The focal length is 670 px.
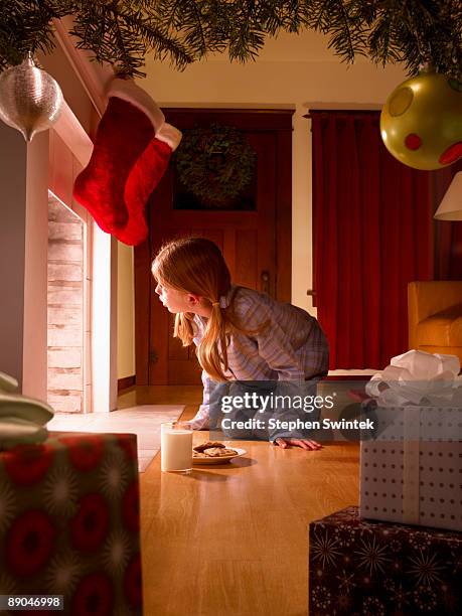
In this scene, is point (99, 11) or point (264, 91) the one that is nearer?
point (99, 11)

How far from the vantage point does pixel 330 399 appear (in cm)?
366

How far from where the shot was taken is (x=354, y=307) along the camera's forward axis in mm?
5098

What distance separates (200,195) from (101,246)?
1757 millimetres

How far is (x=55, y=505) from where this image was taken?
0.55 meters

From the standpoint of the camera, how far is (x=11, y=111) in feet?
3.88

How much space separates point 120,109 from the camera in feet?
9.44

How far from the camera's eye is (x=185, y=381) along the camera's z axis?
5.12m

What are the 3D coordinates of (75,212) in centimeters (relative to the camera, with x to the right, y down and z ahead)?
(-75, -46, 326)

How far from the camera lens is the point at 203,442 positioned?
2.15 metres

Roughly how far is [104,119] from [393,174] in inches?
114

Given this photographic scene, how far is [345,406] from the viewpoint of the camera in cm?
331

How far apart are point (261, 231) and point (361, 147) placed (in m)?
0.99

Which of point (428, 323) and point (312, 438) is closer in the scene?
point (312, 438)

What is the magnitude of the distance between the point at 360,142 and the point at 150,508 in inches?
168

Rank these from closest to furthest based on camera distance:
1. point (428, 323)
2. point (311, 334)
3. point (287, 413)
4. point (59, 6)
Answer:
point (59, 6) → point (287, 413) → point (311, 334) → point (428, 323)

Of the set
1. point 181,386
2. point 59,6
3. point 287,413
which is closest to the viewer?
point 59,6

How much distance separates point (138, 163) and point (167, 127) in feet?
0.84

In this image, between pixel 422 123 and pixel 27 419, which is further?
pixel 422 123

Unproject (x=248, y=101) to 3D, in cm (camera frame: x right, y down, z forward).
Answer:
(13, -158, 515)

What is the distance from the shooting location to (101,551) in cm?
57

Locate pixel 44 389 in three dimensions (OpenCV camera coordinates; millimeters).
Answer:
(-588, 256, 2125)

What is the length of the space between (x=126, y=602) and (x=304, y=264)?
4.69m
